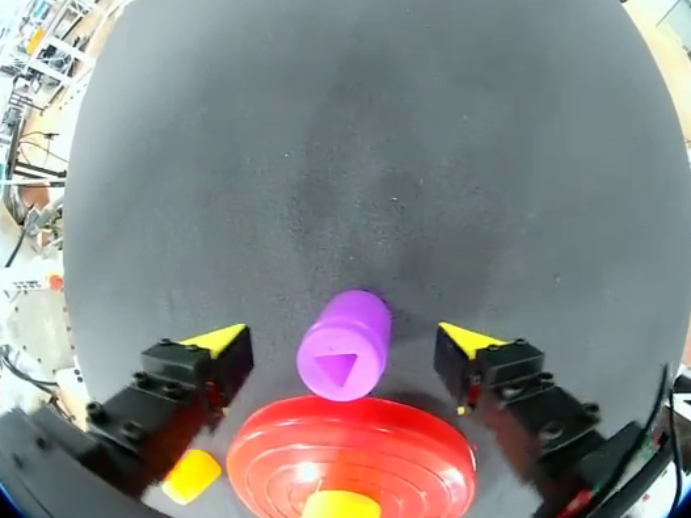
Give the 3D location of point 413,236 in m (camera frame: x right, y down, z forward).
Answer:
(0.034, -0.011, 0.134)

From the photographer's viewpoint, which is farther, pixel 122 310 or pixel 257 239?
pixel 122 310

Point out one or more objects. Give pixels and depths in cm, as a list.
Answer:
- purple cylinder (342, 346): 9.2 cm

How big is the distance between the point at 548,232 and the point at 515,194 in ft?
0.10

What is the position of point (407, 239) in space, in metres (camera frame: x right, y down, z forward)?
(0.030, -0.010, 0.135)

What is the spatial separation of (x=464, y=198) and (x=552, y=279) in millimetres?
69

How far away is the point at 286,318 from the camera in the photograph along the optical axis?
0.15 m

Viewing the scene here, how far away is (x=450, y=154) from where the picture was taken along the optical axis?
128mm

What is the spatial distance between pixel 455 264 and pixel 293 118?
0.393 ft

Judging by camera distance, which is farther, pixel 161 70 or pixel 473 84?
pixel 161 70

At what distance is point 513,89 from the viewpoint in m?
0.12

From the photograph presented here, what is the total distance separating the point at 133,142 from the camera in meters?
0.17

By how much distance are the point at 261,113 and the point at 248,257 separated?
0.09 meters

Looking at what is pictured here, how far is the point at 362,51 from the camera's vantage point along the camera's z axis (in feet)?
0.43

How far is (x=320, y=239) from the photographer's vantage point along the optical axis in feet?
0.47

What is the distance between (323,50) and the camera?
13.7 centimetres

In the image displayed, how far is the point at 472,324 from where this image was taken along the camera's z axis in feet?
0.43

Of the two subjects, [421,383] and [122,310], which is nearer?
[421,383]
